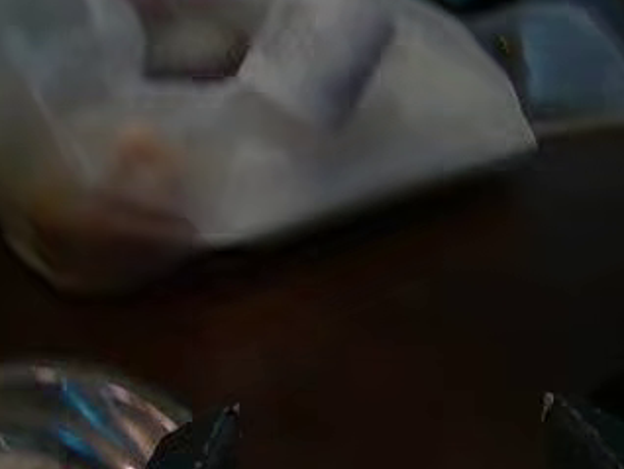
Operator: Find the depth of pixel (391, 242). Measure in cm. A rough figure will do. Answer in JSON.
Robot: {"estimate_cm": 40}
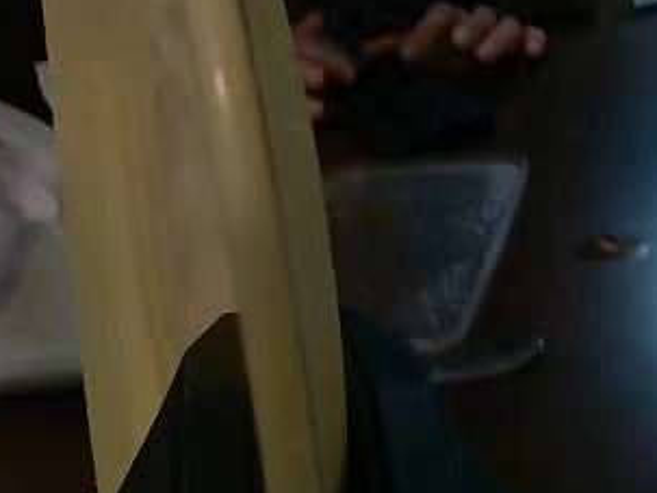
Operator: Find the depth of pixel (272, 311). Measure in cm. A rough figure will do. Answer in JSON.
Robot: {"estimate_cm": 7}
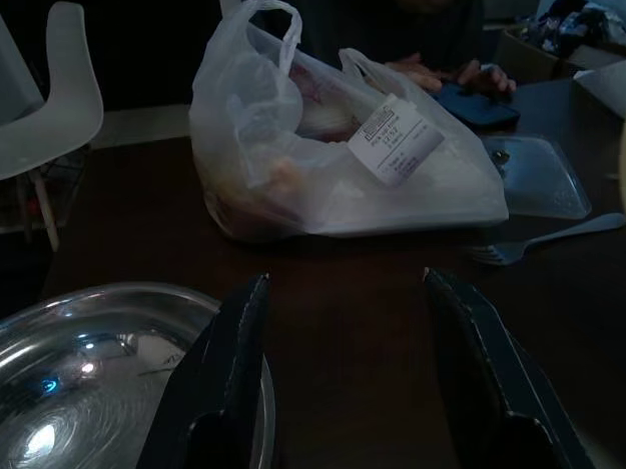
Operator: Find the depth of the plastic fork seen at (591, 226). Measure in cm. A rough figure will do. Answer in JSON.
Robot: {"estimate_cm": 36}
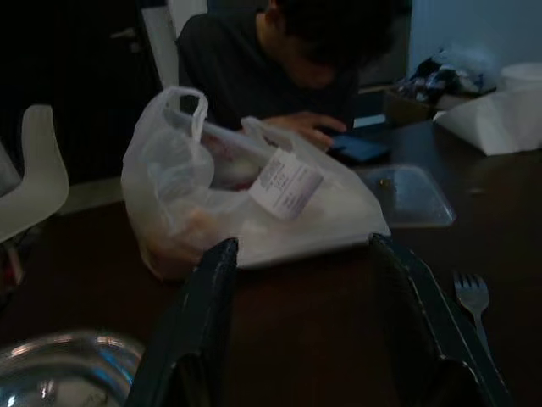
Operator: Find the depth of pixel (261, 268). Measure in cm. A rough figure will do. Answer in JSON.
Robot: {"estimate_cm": 36}
